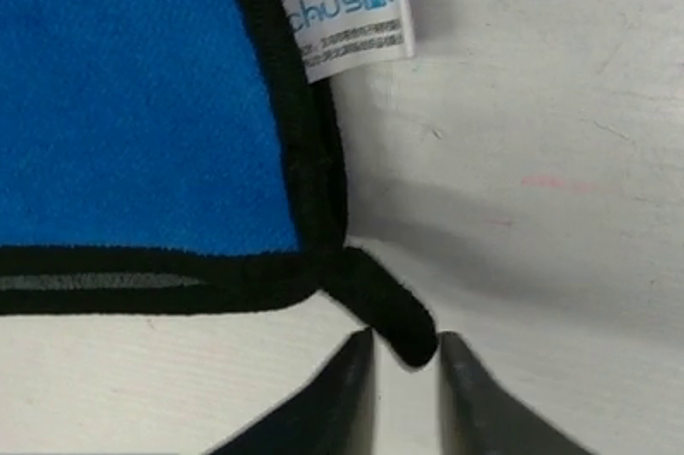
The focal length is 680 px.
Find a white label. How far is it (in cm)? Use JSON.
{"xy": [347, 11], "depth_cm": 13.8}
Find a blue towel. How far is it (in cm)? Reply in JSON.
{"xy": [37, 49], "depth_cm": 15.3}
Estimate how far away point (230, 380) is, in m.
0.207
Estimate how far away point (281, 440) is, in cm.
8.6
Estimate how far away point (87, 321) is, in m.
0.209
